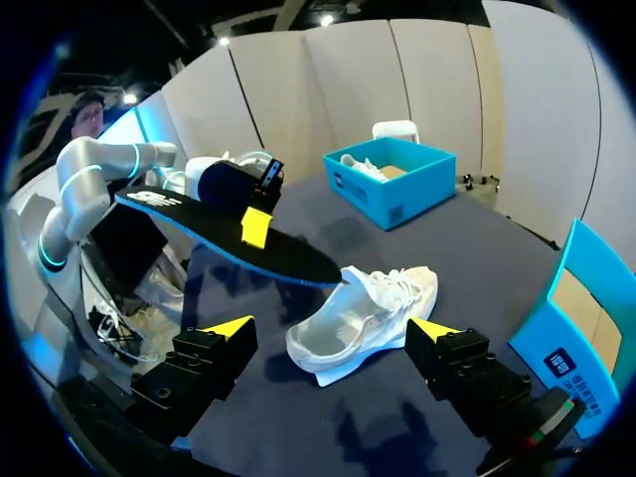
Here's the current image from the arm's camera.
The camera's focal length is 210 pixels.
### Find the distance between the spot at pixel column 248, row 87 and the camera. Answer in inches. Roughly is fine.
~45 in.

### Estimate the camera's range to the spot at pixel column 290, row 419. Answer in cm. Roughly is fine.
~25 cm.

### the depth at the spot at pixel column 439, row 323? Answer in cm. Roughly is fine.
~32 cm.

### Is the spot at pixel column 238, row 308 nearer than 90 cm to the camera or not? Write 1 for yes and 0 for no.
1

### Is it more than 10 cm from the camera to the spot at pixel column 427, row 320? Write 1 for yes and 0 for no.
1

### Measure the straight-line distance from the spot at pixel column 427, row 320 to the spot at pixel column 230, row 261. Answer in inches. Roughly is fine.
~23 in.

